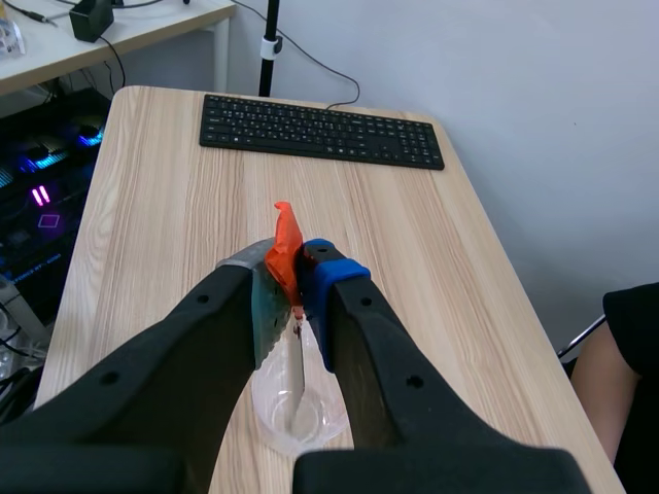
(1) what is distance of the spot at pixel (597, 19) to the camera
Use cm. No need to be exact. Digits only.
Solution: 59
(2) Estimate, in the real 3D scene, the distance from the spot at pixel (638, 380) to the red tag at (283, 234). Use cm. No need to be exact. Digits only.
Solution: 70
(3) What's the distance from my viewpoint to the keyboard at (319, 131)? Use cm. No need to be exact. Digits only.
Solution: 69
